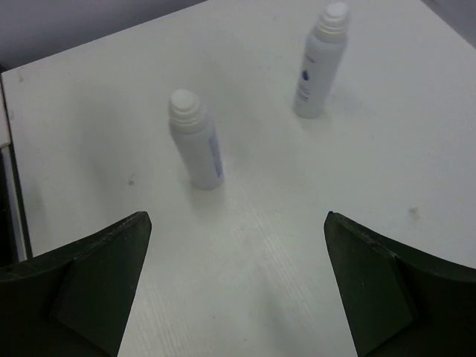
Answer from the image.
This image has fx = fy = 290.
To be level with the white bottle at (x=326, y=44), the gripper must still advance 22 cm.
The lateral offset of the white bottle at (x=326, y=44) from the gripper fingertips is 9 cm to the right.
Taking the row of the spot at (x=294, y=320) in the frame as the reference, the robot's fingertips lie above it.
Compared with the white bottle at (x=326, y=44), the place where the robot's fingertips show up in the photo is lower.
